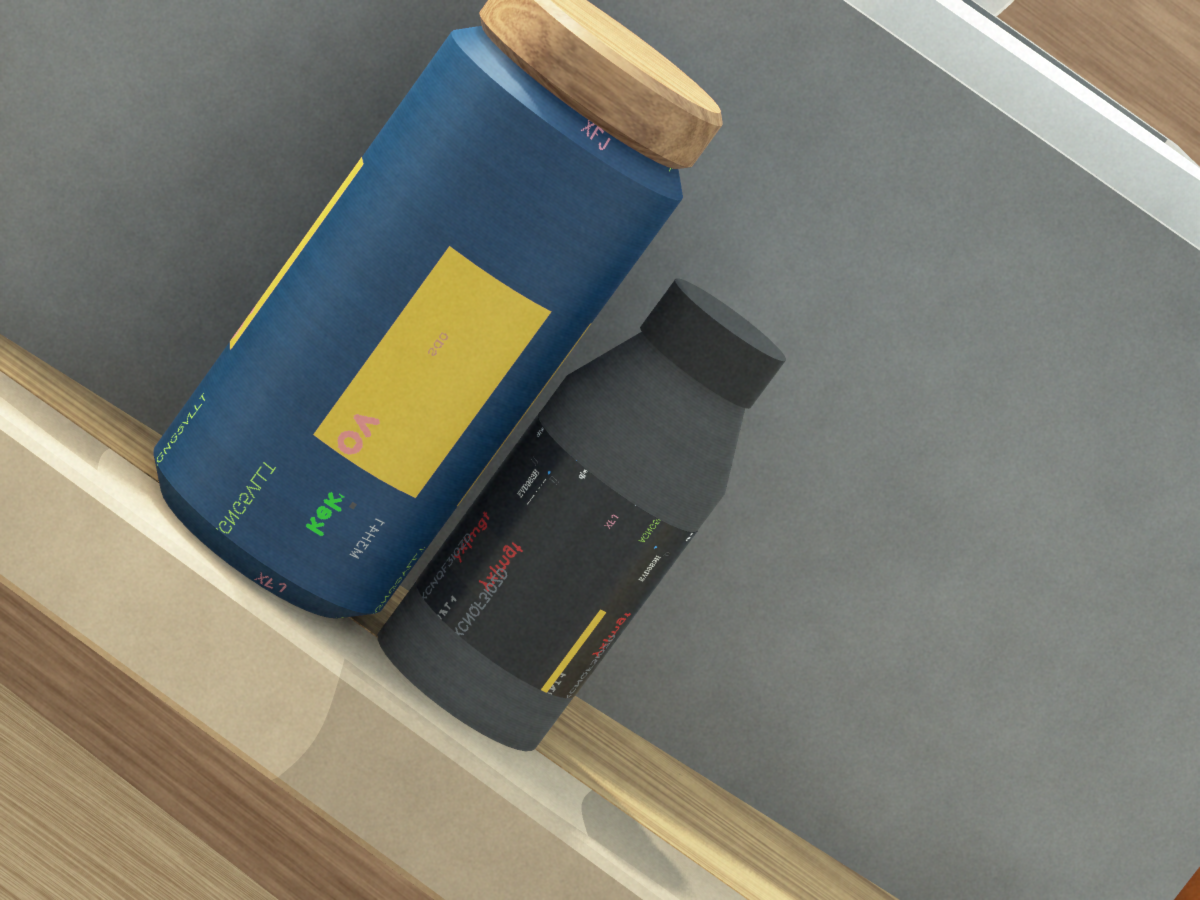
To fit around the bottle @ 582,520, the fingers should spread 43 mm.
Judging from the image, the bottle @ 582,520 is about 107 mm long.
